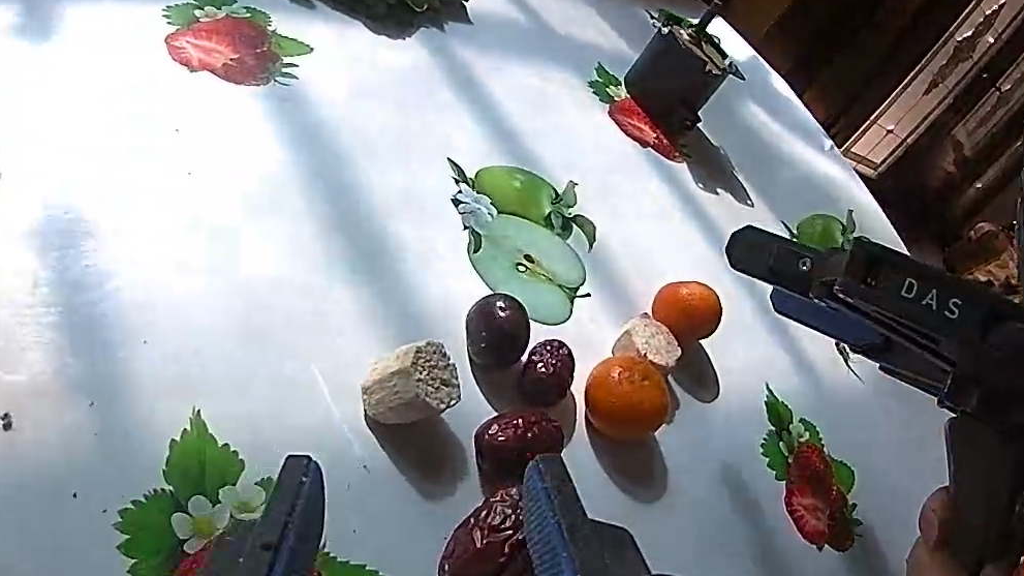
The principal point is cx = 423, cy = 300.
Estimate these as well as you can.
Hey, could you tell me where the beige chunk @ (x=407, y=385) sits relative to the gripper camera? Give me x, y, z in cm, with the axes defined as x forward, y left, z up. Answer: (18.9, 0.5, -2.4)
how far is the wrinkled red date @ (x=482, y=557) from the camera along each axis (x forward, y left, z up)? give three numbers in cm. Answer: (16.9, -1.6, -7.1)
